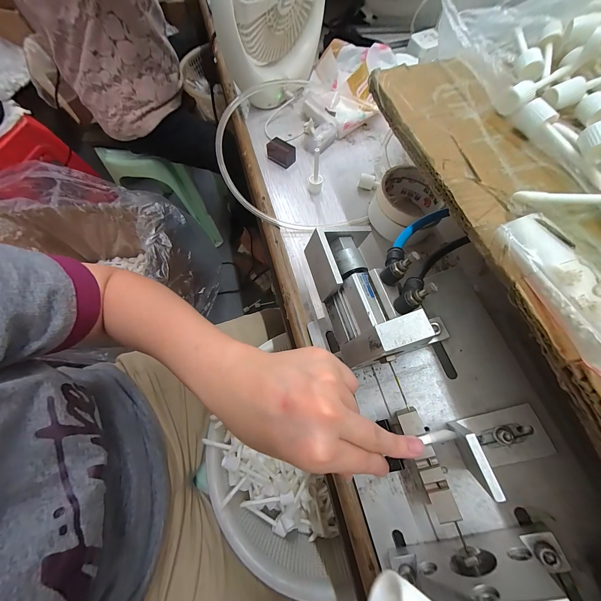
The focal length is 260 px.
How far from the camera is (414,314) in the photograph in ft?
0.600

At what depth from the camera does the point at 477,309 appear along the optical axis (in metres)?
0.233

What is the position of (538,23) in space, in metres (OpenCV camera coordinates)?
(0.227, -0.264, 0.246)

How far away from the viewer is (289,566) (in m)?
0.356

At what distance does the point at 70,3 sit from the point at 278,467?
91.3 cm

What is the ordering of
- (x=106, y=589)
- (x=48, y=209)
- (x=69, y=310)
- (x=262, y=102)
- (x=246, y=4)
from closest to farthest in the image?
(x=69, y=310) → (x=106, y=589) → (x=246, y=4) → (x=262, y=102) → (x=48, y=209)

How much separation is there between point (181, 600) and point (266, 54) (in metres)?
0.731

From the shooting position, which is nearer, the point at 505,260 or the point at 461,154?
the point at 505,260

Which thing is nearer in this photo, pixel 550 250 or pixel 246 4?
pixel 550 250

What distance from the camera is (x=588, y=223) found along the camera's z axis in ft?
0.563

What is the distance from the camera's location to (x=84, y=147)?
1.076 meters

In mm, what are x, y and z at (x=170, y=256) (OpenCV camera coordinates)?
(-316, -108, 626)

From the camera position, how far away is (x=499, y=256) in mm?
159

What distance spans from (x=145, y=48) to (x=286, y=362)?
0.821 metres

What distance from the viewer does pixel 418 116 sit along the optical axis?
8.79 inches

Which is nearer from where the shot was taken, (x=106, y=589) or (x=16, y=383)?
(x=16, y=383)

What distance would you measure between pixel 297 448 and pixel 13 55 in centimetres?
200.2

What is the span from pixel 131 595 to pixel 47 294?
12.28 inches

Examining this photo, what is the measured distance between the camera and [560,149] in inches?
7.54

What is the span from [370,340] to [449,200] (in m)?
0.116

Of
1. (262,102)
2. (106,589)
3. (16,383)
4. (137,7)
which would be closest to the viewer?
(16,383)

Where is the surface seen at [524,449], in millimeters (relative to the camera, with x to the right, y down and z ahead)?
(165, 110, 190)

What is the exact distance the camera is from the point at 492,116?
0.223 metres
